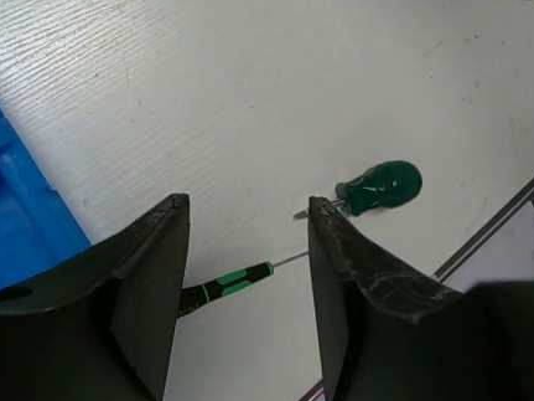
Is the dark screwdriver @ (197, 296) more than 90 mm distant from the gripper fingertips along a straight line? Yes.
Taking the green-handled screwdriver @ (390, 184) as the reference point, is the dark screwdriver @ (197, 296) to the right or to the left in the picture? Left.
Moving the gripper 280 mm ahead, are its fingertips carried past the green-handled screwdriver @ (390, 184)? Yes.
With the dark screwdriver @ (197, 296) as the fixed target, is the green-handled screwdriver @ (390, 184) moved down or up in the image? Down.
